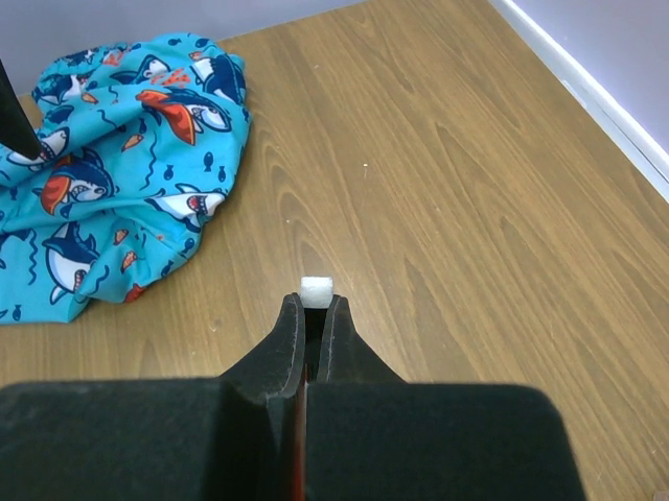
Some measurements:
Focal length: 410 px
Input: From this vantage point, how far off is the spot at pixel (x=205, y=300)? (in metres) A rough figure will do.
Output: 0.34
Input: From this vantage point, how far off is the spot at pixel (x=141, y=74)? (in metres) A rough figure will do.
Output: 0.42
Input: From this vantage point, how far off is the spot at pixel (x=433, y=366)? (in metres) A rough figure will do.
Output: 0.30
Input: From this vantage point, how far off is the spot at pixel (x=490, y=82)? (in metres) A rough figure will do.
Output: 0.44
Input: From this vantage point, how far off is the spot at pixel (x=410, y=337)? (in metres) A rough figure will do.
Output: 0.32
